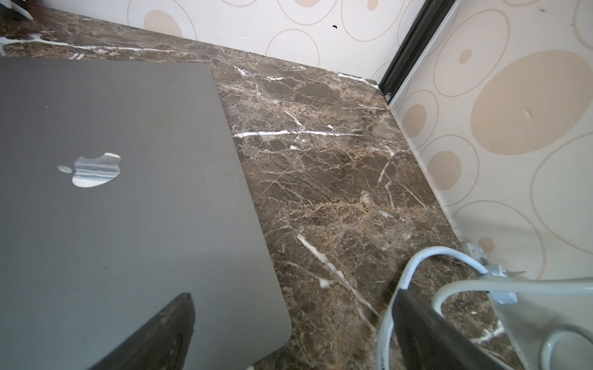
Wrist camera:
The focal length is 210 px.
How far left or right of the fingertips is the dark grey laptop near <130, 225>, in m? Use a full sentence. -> For the fingers to line up with the dark grey laptop near <130, 225>, the hand should shift 0.115 metres to the left.
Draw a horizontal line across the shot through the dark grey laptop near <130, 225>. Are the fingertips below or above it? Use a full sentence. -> The fingertips appear below the dark grey laptop near <130, 225> in the shot.
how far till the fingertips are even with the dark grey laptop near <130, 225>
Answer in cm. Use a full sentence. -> The axial distance from the jaws to the dark grey laptop near <130, 225> is 5.2 centimetres.
